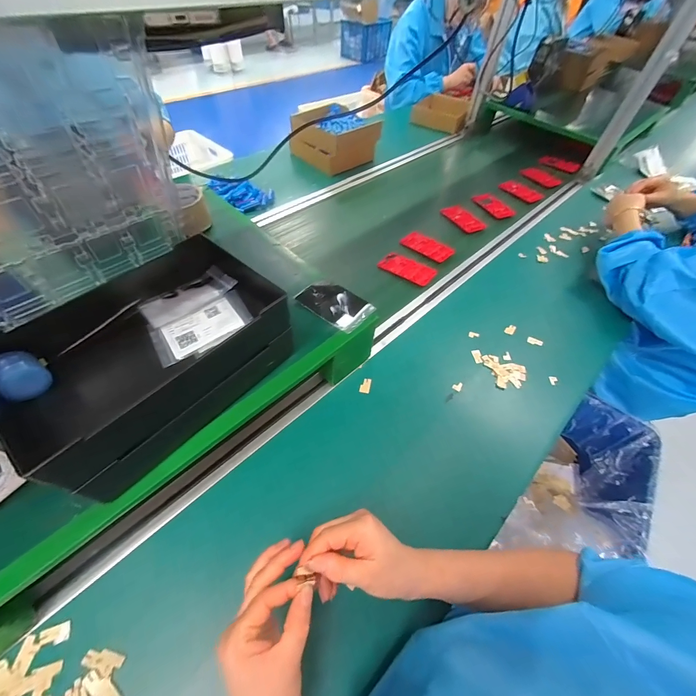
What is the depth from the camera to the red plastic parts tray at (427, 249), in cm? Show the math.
Edge pixels: (405, 236), (449, 258)
True size parallel to the image plane ~ 11.8 cm
Size in the image = sqrt((449 - 405)**2 + (258 - 236)**2) = 49 px
Focal length ~ 320 px
Distance from the camera = focal length * true size / size in the image = 320 * 11.8 / 49 = 77.1 cm
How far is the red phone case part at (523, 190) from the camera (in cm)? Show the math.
Edge pixels: (503, 182), (539, 201)
True size parallel to the image plane ~ 12.3 cm
Size in the image = sqrt((539 - 503)**2 + (201 - 182)**2) = 41 px
Distance from the camera = focal length * true size / size in the image = 320 * 12.3 / 41 = 96.0 cm
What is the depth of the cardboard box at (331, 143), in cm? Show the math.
Edge pixels: (290, 139), (378, 139)
True size parallel to the image plane ~ 27.0 cm
Size in the image = 378 - 290 = 88 px
Distance from the camera = focal length * true size / size in the image = 320 * 27.0 / 88 = 98.2 cm
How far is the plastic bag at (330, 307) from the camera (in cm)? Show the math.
Edge pixels: (306, 287), (362, 322)
True size parallel to the image plane ~ 10.2 cm
Size in the image = sqrt((362 - 306)**2 + (322 - 287)**2) = 66 px
Distance from the camera = focal length * true size / size in the image = 320 * 10.2 / 66 = 49.5 cm
